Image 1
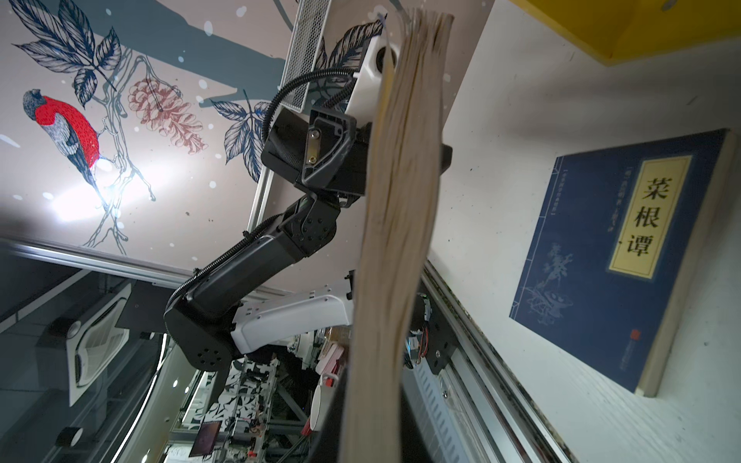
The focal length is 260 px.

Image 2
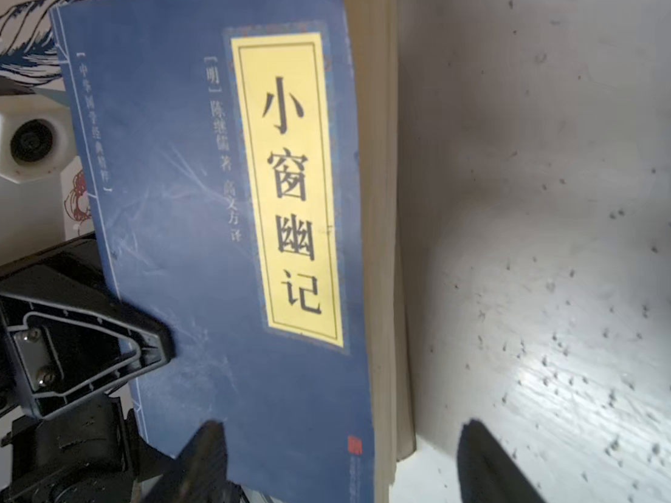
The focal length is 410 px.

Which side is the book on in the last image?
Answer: Left.
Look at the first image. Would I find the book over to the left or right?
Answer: Right.
